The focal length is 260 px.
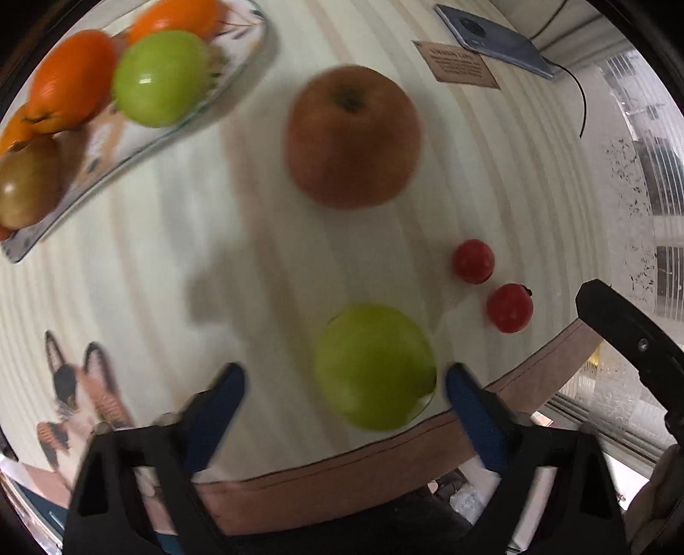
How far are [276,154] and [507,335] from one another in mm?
193

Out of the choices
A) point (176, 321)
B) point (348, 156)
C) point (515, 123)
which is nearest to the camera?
point (348, 156)

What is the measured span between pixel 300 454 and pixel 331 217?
148 mm

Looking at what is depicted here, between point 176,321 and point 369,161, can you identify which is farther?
point 176,321

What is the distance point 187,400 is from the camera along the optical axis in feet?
0.426

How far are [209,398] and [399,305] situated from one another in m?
0.108

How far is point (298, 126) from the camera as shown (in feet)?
0.254

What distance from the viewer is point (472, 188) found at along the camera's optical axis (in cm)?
14.7

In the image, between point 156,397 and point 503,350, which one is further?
point 503,350

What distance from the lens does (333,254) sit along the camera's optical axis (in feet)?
0.447

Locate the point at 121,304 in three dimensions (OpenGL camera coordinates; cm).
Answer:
(-13.5, -0.9, -11.7)

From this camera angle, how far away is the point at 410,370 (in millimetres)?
101

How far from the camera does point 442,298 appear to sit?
0.150 metres

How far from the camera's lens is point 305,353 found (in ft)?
0.457

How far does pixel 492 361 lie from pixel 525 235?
3.79 inches

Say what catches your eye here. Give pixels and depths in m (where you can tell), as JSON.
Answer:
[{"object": "fruit plate", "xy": [225, 62]}, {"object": "reddish apple", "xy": [352, 136], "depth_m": 0.075}, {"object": "green apple", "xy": [374, 364], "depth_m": 0.099}]

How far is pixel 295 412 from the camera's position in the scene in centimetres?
14.2

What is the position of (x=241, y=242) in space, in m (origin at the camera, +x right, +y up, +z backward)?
(-0.053, 0.025, -0.127)
